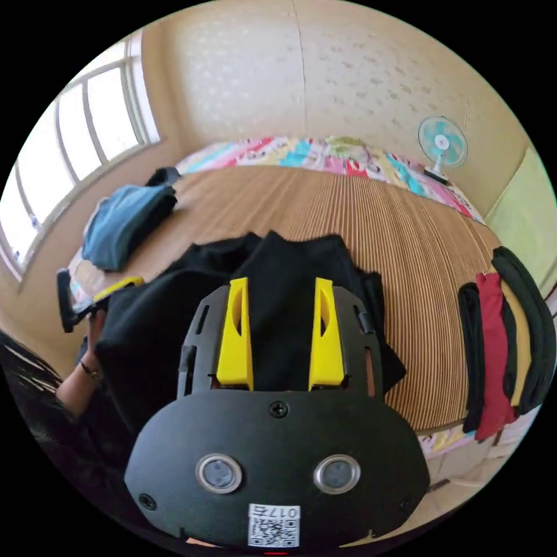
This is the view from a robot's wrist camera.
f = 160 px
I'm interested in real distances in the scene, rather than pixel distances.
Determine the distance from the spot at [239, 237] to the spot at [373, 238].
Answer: Roughly 31.5 cm in a straight line.
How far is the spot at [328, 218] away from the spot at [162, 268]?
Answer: About 43.2 cm, straight-line.
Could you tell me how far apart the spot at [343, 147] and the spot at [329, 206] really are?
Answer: About 74.0 cm.
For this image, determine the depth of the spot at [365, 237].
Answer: Around 34.5 cm.
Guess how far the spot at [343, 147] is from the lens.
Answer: Looks like 74.7 cm.
